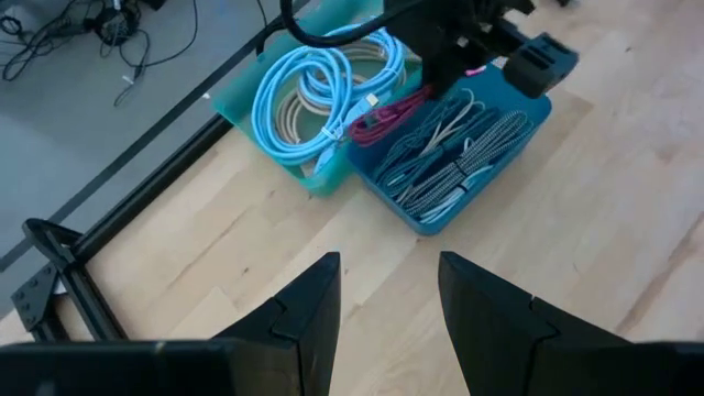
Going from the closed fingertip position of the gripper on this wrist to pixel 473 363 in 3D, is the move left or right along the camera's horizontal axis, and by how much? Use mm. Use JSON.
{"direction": "right", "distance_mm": 17}

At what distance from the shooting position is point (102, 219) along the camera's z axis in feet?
1.492

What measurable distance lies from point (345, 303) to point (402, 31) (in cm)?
26.3

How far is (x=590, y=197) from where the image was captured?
37.1 centimetres

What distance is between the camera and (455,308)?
91mm

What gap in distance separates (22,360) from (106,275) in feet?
1.651

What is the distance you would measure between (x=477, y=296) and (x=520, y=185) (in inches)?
13.77

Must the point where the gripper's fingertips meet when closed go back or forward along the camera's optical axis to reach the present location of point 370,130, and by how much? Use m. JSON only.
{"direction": "forward", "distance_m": 0.235}

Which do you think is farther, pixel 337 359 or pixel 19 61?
pixel 19 61

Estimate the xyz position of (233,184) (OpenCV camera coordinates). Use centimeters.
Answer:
(-15.7, -2.3, 46.1)

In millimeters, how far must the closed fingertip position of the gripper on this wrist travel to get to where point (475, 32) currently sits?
229

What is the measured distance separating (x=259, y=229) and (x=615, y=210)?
0.389m

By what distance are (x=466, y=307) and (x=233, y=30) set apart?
2.142m

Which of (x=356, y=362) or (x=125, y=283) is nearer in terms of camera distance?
(x=356, y=362)

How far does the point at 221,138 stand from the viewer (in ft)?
1.623

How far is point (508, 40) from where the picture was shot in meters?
0.261

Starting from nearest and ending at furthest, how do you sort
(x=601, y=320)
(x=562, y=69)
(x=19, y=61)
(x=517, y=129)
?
1. (x=562, y=69)
2. (x=601, y=320)
3. (x=517, y=129)
4. (x=19, y=61)

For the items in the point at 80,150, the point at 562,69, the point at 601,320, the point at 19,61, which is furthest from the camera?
the point at 19,61

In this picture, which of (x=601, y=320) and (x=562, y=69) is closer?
(x=562, y=69)

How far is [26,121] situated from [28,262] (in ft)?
2.883

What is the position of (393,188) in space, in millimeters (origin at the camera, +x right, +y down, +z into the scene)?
(43, -14, 397)

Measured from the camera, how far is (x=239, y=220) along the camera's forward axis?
440 millimetres

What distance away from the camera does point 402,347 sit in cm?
35.0

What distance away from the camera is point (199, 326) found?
39.8 centimetres

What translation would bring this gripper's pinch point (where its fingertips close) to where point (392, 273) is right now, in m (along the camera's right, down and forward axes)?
(0.029, 0.057, 0.270)

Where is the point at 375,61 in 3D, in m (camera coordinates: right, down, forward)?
(0.028, -0.193, 0.488)

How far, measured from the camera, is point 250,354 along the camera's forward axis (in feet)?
0.129
